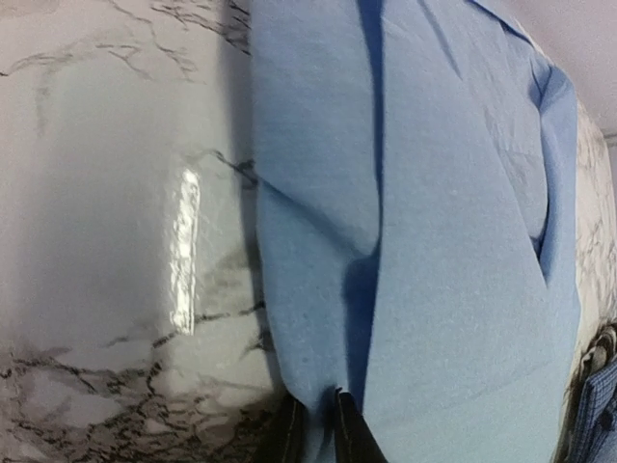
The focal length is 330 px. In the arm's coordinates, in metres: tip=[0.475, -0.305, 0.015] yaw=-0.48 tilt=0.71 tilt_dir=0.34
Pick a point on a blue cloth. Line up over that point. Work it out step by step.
Blue cloth: at (415, 124)
Going straight down, the gripper lands at: (313, 404)
Gap right in the image ≈ 0.049 m
Gap up in the image ≈ 0.101 m
Image right, in the arm's axes = (cos(yaw), sin(yaw)) = (cos(-0.48), sin(-0.48)) = (0.887, -0.462)
Image up, in the arm's axes = (-sin(yaw), cos(yaw)) = (0.462, 0.887)
Move = gap right × image right + gap up × image up = 0.049 × (0.887, -0.462) + 0.101 × (0.462, 0.887) = (0.090, 0.067) m
Target = tip + move = (0.475, -0.305) + (0.090, 0.067) = (0.565, -0.238) m
Length of the move = √(0.090² + 0.067²) = 0.112 m
Lined up to begin with (within 0.02 m)? 0.112 ≥ 0.02, so no
